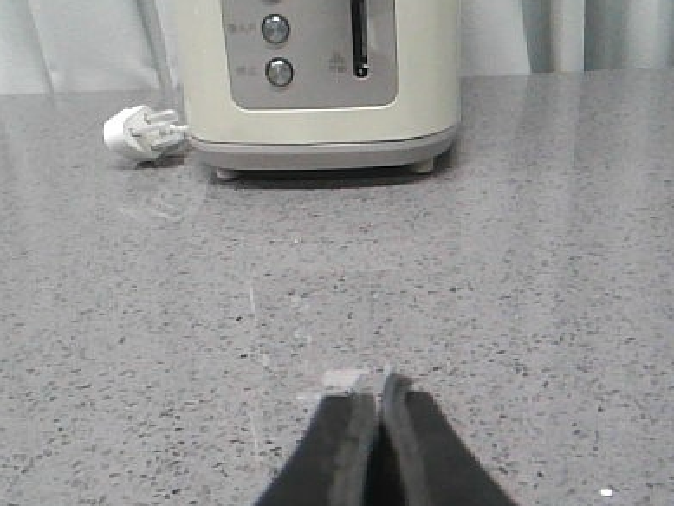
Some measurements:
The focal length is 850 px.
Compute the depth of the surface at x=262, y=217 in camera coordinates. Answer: 16.4 inches.
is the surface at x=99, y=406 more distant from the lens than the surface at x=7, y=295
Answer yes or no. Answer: No.
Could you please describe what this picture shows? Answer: A cream-coloured toaster with a grey front panel sits on a speckled grey surface beside a white plug, with pale curtains behind it and a dark gripper in the foreground.
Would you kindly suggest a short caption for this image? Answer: Cream toaster on a speckled countertop
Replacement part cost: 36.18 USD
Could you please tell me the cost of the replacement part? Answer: 36.18 USD
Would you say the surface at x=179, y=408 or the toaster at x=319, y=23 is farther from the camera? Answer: The toaster at x=319, y=23.
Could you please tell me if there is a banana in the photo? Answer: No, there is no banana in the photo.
